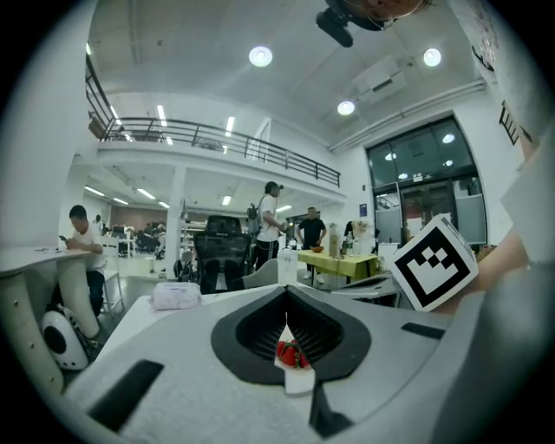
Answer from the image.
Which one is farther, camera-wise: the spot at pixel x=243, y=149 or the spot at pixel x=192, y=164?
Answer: The spot at pixel x=243, y=149 is further away.
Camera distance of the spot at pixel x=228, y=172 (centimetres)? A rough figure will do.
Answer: Roughly 288 cm from the viewpoint.
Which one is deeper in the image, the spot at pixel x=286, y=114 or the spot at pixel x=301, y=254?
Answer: The spot at pixel x=286, y=114, I'd say.
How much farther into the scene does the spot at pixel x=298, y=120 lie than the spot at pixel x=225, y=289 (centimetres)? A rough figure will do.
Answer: About 316 cm.
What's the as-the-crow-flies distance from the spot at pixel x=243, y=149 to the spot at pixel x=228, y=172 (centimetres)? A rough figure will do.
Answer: I get 103 cm.
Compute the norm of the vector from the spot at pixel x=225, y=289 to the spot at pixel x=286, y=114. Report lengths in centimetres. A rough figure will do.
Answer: Approximately 544 cm.
